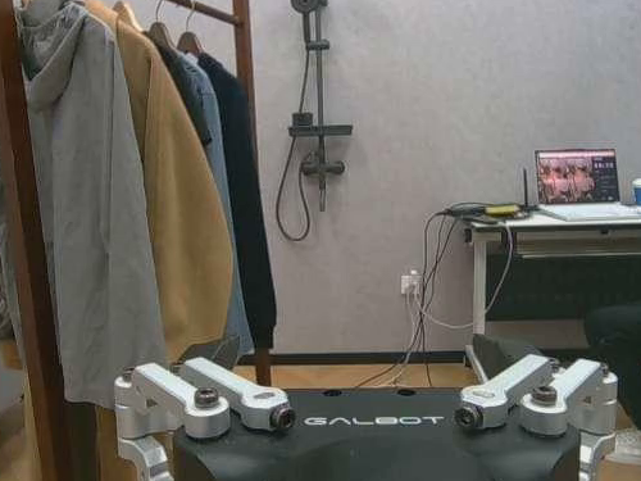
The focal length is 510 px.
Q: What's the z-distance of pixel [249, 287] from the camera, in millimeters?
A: Around 1131 mm.
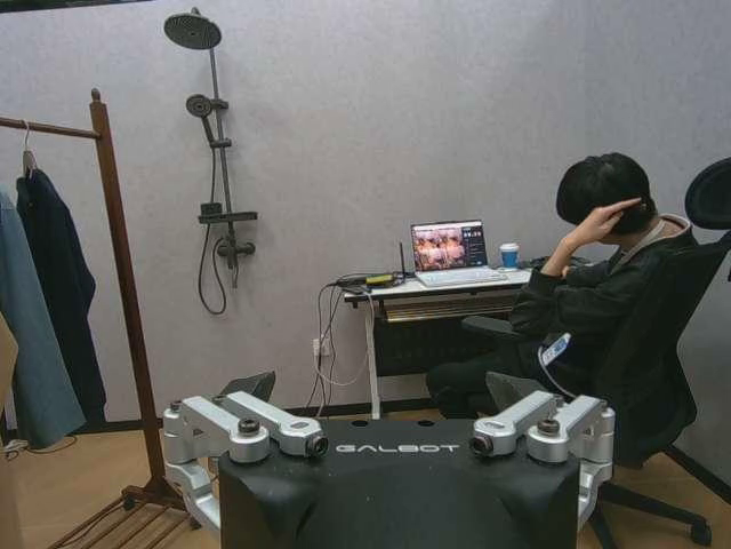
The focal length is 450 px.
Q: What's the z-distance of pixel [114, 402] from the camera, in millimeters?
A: Around 2389 mm.
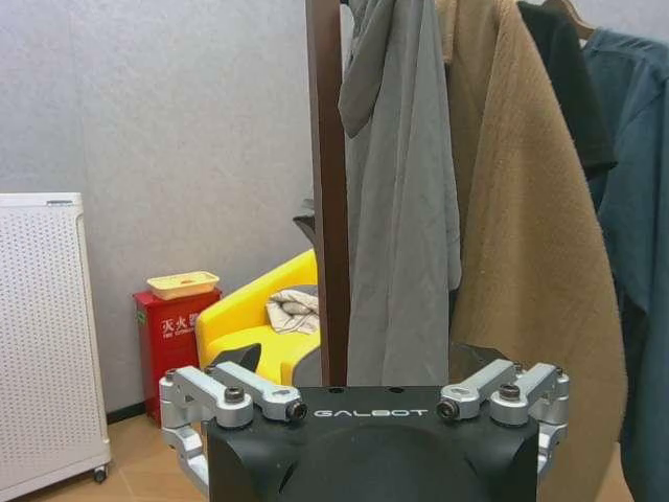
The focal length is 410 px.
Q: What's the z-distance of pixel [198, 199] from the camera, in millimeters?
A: Around 2024 mm.
